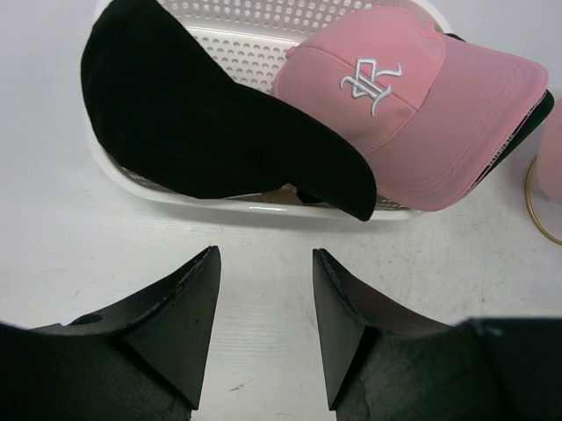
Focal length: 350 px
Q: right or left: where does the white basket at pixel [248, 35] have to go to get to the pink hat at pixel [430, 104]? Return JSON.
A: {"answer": "right"}
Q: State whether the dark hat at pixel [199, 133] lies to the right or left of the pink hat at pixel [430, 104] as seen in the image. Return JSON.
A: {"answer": "left"}
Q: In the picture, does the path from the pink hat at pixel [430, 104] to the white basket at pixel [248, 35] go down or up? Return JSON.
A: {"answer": "up"}
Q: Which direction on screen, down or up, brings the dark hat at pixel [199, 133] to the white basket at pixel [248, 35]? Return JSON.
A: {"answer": "up"}
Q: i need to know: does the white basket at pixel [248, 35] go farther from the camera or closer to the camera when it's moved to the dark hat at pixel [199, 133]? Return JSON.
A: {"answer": "closer"}
